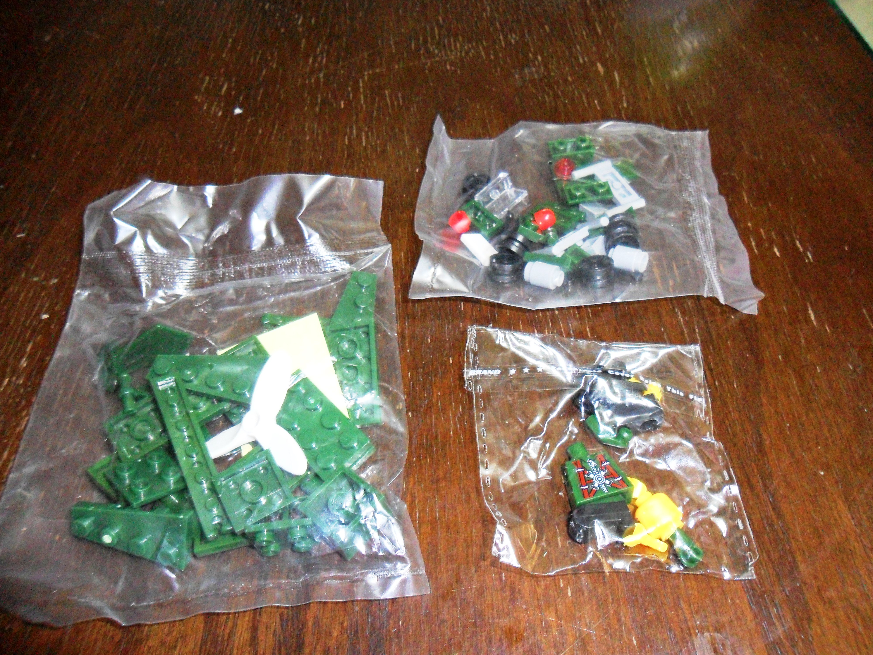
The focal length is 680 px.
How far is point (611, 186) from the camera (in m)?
0.226
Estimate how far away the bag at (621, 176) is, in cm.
23.6
